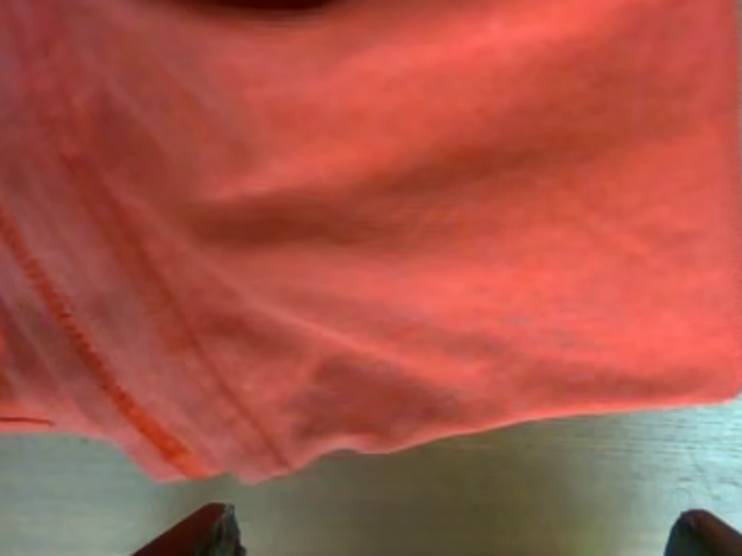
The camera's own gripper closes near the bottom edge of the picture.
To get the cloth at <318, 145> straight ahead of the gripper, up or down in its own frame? Move the gripper up.
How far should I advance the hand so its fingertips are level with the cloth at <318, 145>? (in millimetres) About 90 mm along the axis.
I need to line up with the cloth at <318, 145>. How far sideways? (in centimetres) Just about 3.2 cm left.
